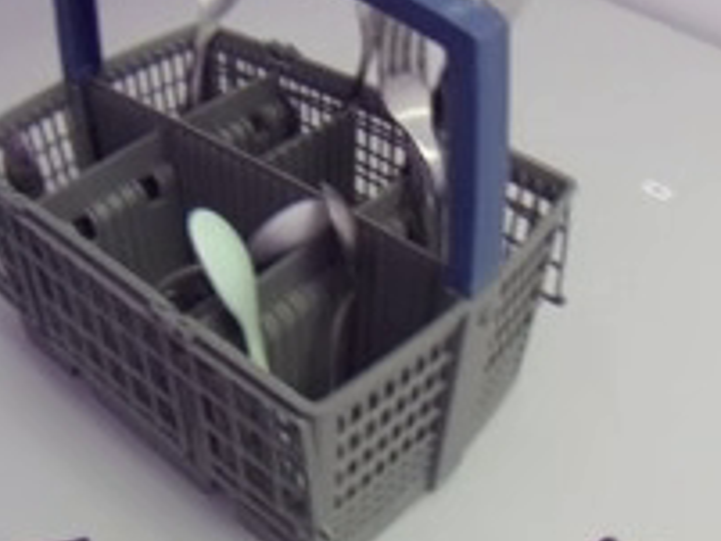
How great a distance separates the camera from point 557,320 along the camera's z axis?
41.5 centimetres

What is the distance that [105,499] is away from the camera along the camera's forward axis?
327 mm

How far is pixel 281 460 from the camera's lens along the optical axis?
0.809ft

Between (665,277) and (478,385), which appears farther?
(665,277)

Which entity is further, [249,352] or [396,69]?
[396,69]

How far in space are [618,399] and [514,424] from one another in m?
0.056

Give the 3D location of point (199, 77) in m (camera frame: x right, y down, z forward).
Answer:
(-0.081, -0.099, 0.400)

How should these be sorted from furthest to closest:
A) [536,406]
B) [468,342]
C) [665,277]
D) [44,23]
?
[44,23]
[665,277]
[536,406]
[468,342]

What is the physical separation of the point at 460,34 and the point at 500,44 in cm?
1.2

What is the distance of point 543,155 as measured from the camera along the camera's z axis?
0.529 meters

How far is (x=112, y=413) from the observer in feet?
1.185

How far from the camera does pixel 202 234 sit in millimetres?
244

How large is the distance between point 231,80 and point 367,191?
9.5 centimetres

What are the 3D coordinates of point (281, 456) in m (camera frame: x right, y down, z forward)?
(-0.024, 0.057, 0.245)

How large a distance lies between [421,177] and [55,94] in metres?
0.177

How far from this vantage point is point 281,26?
66.3 cm

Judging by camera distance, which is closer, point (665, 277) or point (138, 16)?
point (665, 277)

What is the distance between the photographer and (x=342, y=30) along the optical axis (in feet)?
2.166

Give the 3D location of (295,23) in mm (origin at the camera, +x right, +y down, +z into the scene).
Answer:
(-54, -210, 668)

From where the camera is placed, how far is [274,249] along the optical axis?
10.99 inches

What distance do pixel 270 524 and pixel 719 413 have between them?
0.227 m

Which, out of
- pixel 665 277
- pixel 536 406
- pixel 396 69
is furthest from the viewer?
pixel 665 277

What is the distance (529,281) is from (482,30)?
0.124 metres
